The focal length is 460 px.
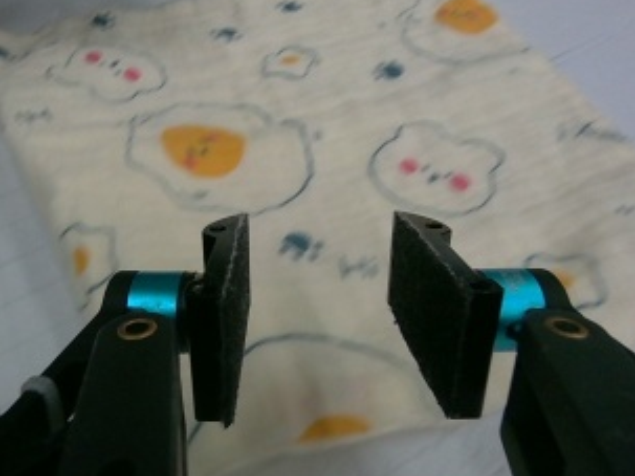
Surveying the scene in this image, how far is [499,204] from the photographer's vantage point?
0.628 ft

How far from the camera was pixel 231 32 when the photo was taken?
264 mm

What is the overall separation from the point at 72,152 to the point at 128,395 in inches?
7.53

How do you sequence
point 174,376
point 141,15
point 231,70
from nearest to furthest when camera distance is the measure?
point 174,376
point 231,70
point 141,15

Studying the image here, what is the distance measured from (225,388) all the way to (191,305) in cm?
1.6

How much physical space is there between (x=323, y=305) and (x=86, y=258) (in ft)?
0.316

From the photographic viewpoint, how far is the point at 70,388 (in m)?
0.065

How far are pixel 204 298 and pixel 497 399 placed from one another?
103 millimetres

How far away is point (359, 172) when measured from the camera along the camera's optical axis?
7.92 inches

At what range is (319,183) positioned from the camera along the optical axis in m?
0.197

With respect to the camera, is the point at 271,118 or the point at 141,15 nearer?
the point at 271,118

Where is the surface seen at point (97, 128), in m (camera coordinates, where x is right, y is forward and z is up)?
(-0.110, 0.218, 0.055)

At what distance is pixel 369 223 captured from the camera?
0.185 m

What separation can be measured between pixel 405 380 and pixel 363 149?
104mm

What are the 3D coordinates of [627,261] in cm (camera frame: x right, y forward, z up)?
(11.2, 17.7, -0.8)

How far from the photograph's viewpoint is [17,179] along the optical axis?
0.199 meters

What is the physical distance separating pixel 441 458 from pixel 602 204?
0.401ft

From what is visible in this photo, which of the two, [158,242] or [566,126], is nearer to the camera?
[158,242]

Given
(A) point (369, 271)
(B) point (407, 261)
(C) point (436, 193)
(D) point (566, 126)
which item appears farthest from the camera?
(D) point (566, 126)

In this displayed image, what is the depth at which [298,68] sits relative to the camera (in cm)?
24.4

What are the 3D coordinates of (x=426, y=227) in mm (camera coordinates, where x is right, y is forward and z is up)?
(23, 98, 2)

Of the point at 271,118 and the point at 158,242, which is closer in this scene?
the point at 158,242

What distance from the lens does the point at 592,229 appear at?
7.26 inches
